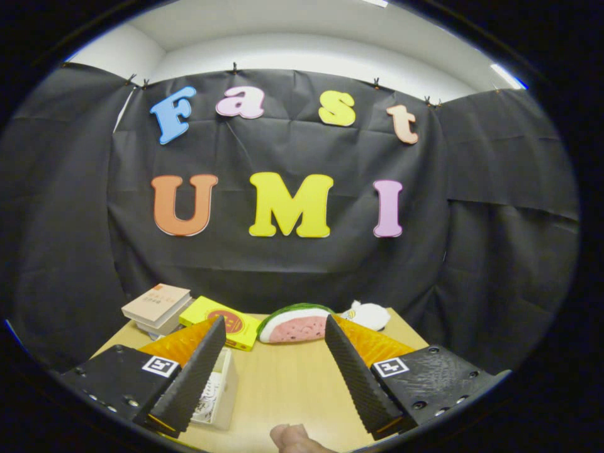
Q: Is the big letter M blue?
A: No, the M is yellow.
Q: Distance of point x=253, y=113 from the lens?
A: Point x=253, y=113 sits 0.779 m from the camera.
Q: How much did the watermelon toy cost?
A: Can't tell from the photo.
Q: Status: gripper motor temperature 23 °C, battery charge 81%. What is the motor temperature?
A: The gripper motor temperature is 23 °C.
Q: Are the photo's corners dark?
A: Yes, the fisheye lens leaves the corners of the image black.
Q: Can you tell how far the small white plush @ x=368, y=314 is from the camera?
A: The camera sees the small white plush @ x=368, y=314 at a depth of 0.643 m.
